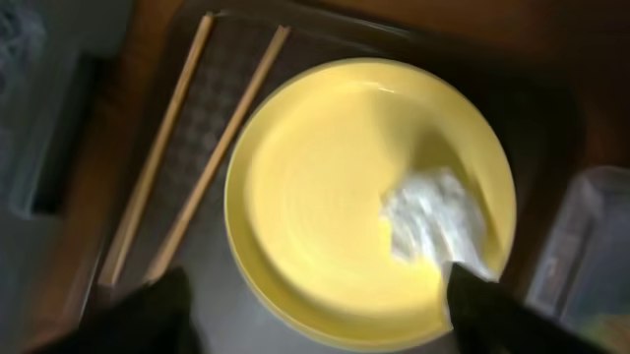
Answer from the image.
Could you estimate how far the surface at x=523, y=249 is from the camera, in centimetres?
19.8 cm
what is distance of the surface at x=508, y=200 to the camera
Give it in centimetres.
18.8 cm
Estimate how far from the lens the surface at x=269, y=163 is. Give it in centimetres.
23.6 cm
